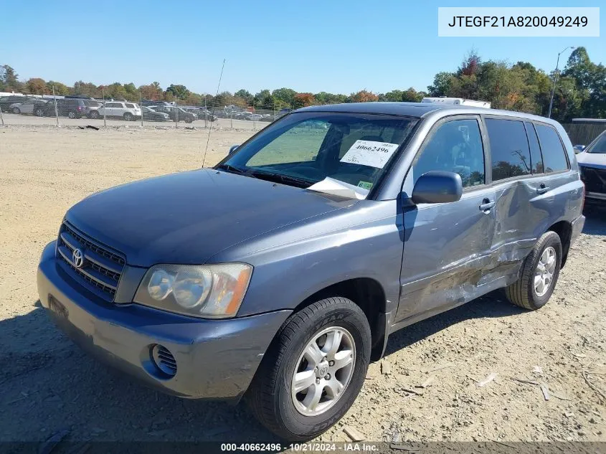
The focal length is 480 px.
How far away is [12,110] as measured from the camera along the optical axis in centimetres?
2973

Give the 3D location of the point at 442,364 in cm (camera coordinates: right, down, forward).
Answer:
(106, 104, 365)

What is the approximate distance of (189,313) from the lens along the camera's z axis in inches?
88.9

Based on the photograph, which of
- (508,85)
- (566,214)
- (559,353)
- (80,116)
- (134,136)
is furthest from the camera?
(508,85)

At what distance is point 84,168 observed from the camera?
10914 mm

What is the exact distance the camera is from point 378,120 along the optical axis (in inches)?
140

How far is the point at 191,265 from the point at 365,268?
0.99 metres

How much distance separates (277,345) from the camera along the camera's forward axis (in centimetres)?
240

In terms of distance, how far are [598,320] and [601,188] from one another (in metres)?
5.30

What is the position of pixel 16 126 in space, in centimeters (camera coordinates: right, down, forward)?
(-1392, -489, 2344)

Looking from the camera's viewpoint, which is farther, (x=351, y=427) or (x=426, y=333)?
(x=426, y=333)

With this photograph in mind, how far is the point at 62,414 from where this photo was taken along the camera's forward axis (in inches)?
110

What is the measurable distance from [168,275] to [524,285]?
3.53 m

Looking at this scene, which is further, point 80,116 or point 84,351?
point 80,116

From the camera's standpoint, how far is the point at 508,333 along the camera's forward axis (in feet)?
14.0

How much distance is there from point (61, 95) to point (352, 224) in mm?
36561

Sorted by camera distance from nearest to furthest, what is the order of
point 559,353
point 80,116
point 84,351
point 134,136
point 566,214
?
point 84,351 → point 559,353 → point 566,214 → point 134,136 → point 80,116

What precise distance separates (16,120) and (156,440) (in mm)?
29808

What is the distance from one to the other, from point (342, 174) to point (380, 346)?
1.16 metres

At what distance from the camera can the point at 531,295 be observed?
181 inches

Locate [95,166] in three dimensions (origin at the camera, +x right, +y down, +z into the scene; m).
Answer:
(-4.92, -1.45, 11.44)

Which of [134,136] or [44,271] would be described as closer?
[44,271]

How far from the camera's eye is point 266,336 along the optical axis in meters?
2.33
